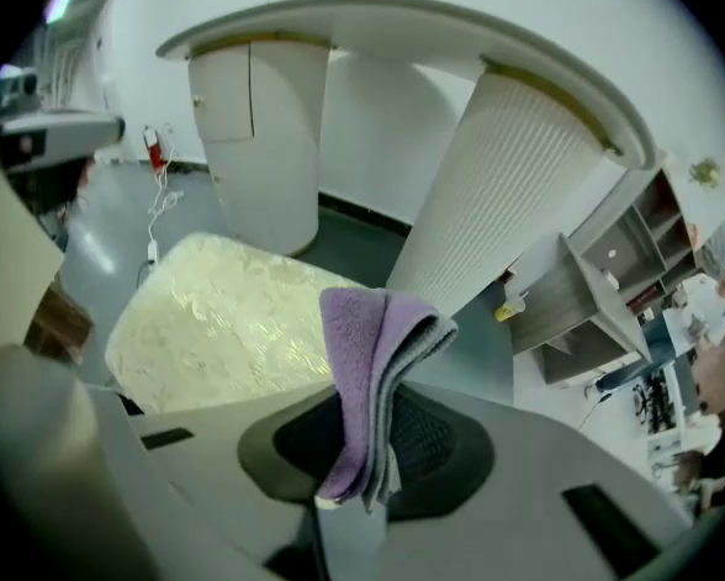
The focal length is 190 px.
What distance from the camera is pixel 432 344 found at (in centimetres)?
8.7

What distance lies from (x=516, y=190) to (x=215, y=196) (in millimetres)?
1421

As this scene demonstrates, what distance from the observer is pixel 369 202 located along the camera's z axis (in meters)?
0.895

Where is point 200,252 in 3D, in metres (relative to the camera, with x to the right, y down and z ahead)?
(-0.228, -0.052, 0.212)

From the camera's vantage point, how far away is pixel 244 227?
1.922ft

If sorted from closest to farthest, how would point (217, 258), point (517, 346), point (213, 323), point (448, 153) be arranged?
point (213, 323) < point (217, 258) < point (448, 153) < point (517, 346)

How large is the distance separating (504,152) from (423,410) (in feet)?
1.176

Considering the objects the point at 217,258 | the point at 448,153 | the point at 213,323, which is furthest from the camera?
the point at 448,153

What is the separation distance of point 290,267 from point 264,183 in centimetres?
42.7

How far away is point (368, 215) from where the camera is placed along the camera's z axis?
948mm

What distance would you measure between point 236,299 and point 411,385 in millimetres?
198

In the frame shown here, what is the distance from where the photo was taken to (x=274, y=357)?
166 millimetres

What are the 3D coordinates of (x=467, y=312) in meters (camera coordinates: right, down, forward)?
(0.484, 0.104, 0.785)

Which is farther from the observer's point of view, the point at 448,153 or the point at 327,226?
the point at 327,226

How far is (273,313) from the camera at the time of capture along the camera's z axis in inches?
7.41

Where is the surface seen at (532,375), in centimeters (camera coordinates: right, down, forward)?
(118.9, 61.0, 97.1)

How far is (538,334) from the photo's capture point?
67.0 cm

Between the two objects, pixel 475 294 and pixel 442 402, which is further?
pixel 475 294

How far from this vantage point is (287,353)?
170 mm

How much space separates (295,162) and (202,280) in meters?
0.466

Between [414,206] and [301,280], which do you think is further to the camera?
[414,206]

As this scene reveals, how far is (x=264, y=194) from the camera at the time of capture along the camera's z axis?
501 millimetres

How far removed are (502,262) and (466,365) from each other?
47.5cm
